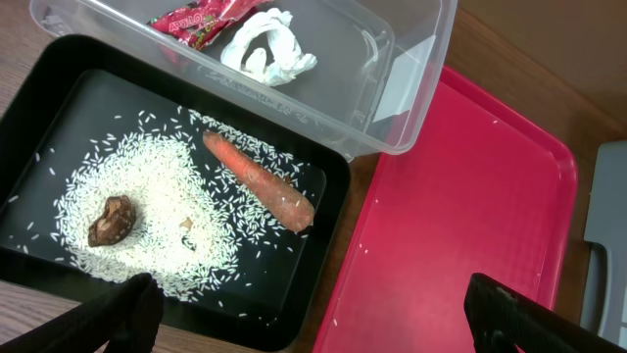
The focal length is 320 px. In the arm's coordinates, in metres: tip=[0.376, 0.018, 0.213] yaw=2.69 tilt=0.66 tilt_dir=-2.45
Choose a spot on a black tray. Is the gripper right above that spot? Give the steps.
Black tray: at (90, 83)
Where the gripper would land: (239, 242)
Offset right in the image ≈ -0.137 m
Offset up in the image ≈ 0.139 m
Image right, in the arm's axes = (cos(yaw), sin(yaw)) = (cos(2.69), sin(2.69)) = (-0.900, 0.436)
Image up, in the arm's axes = (-sin(yaw), cos(yaw)) = (-0.436, -0.900)
Move = offset right × image right + offset up × image up = -0.137 × (-0.900, 0.436) + 0.139 × (-0.436, -0.900) = (0.063, -0.185) m
Target = tip + move = (0.376, 0.018) + (0.063, -0.185) = (0.439, -0.167) m
Length of the move = √(0.063² + (-0.185)²) = 0.195 m
Lined up (within 0.02 m)? 0.195 ≥ 0.02, so no
